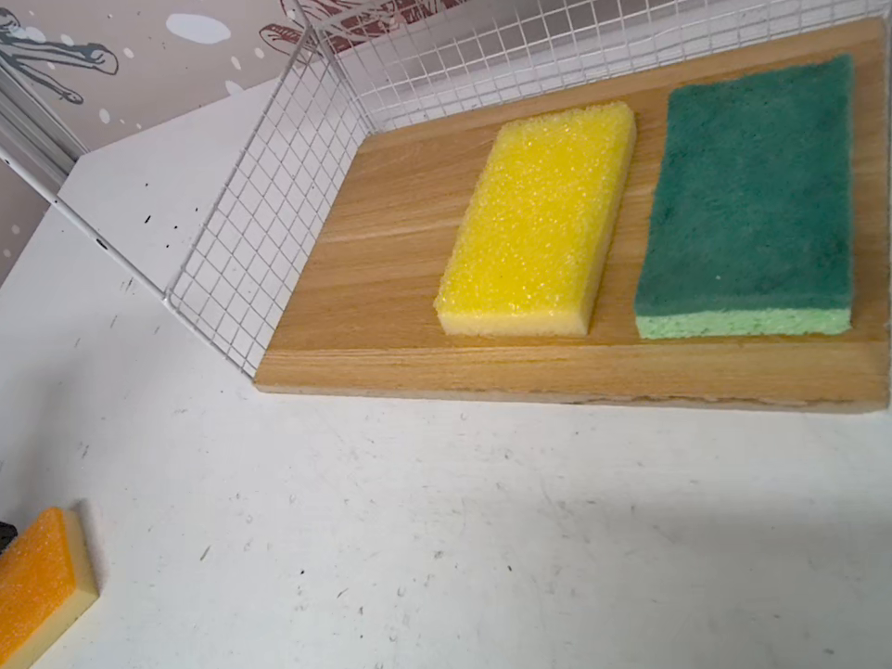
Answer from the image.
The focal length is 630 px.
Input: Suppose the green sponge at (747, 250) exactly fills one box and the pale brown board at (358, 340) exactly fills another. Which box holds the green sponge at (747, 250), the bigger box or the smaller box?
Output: the smaller box
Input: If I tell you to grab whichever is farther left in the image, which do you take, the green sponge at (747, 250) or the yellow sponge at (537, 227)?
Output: the yellow sponge
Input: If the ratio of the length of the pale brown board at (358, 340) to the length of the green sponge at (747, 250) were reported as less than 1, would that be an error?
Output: yes
